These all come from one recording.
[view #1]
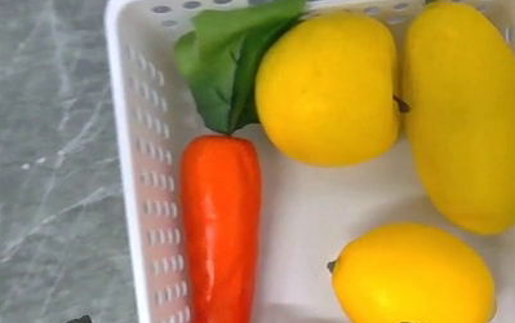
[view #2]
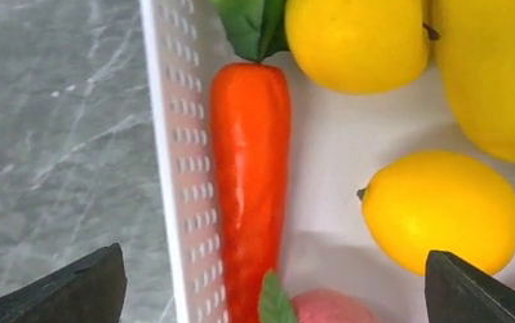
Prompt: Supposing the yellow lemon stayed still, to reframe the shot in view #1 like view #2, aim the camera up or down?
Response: Down

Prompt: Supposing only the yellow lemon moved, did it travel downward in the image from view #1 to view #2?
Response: No

